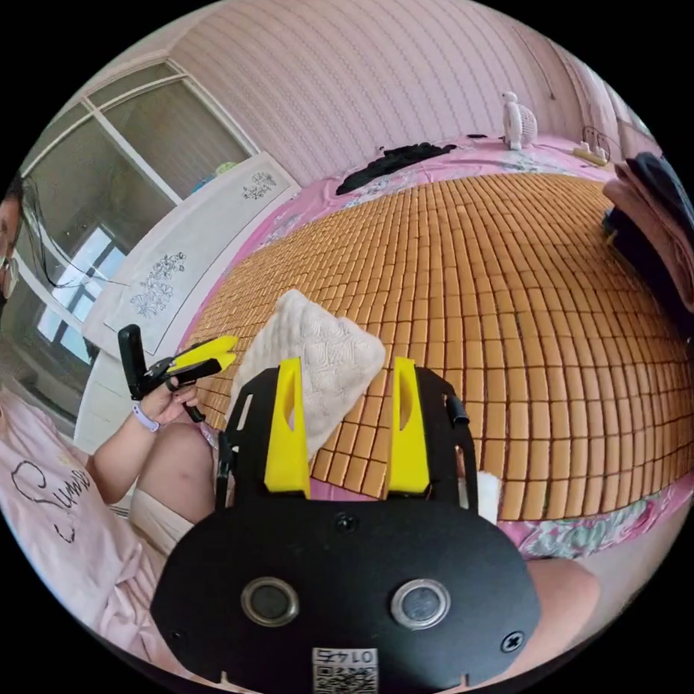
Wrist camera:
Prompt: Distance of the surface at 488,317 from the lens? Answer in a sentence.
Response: The surface at 488,317 sits 27.2 cm from the camera.

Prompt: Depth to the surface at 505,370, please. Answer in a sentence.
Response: The surface at 505,370 appears at a camera distance of 22.3 cm.

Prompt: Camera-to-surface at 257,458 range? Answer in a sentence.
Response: The surface at 257,458 sits 6.3 cm from the camera.

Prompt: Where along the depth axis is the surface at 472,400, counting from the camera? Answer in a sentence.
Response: The distance from the camera to the surface at 472,400 comes out to 22.8 cm.

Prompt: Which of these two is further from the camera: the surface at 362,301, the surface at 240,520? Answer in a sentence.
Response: Out of the surface at 362,301 and the surface at 240,520, the one further from the camera is the surface at 362,301.

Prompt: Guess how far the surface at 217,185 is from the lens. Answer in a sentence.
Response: Looking through the camera, the surface at 217,185 is about 116.4 cm away.

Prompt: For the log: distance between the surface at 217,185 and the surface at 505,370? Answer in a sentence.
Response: Taking depth into account, the surface at 217,185 and the surface at 505,370 are 198.4 cm apart.

